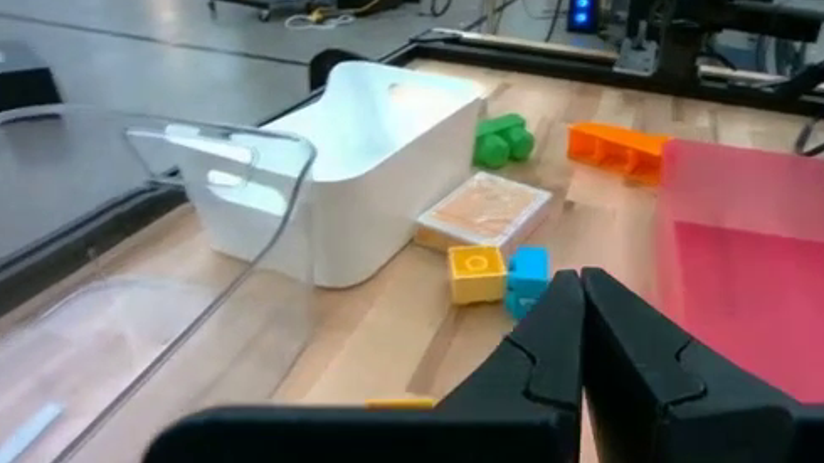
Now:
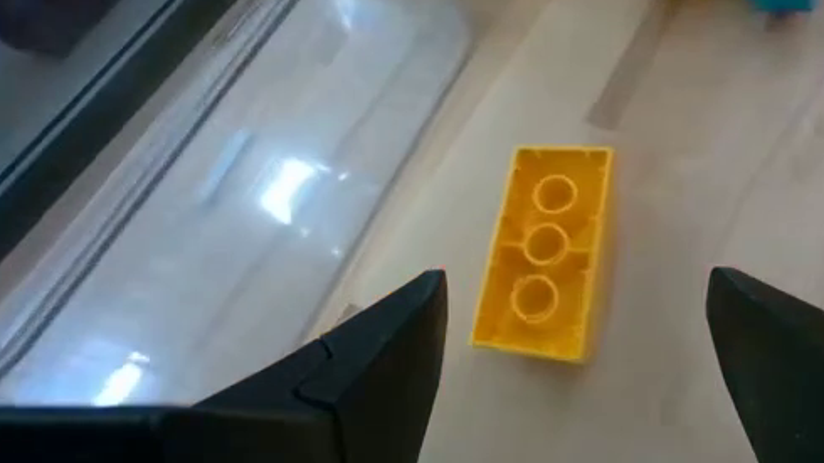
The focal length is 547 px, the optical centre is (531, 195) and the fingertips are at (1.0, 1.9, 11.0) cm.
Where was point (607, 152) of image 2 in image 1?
[432, 401]
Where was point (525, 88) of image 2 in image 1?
[355, 370]
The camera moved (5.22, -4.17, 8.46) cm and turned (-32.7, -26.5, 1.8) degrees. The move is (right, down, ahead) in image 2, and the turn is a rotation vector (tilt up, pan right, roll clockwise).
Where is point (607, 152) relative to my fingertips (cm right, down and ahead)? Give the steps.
Match in image 1: (432, 401)
Lens distortion: small
With the camera's turn undone = (432, 401) rotated by (32.7, 26.5, -1.8) degrees = (698, 72)
Shift in x = 698 - 607 = 91 px
Pixels from centre = 698 - 531 = 167 px
Depth = (focal length * move right - pixels from centre * move ahead) / shift = (547 * 5.22 - 167 * 8.46) / 91 = (2855.34 - 1412.82) / 91 = 1442.52 / 91 = 15.9 cm
Right of the camera = (x - centre x) * depth / focal length = (607 - 531) * 15.9 / 547 = 2.2 cm
Down from the camera = (y - centre y) * depth / focal length = (152 - 195) * 15.9 / 547 = -1.2 cm
Offset = (right, down, depth) - fingertips = (2.2, -1.2, 15.9) - (1.0, 1.9, 11.0) = (1.2, -3.1, 4.9) cm
Would closing now pinch that exact spot? no
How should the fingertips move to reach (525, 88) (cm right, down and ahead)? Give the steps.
Match in image 1: (355, 370)
Lens distortion: small
With the camera's turn undone = (355, 370) rotated by (32.7, 26.5, -1.8) degrees = (622, 44)
Shift in x = 622 - 525 = 97 px
Pixels from centre = 622 - 531 = 91 px
Depth = (focal length * move right - pixels from centre * move ahead) / shift = (547 * 5.22 - 91 * 8.46) / 97 = (2855.34 - 769.86) / 97 = 2085.48 / 97 = 21.5 cm
Right of the camera = (x - centre x) * depth / focal length = (525 - 531) * 21.5 / 547 = -0.2 cm
Down from the camera = (y - centre y) * depth / focal length = (88 - 195) * 21.5 / 547 = -4.2 cm
Offset = (right, down, depth) - fingertips = (-0.2, -4.2, 21.5) - (1.0, 1.9, 11.0) = (-1.2, -6.1, 10.5) cm
Would closing now pinch that exact spot? no
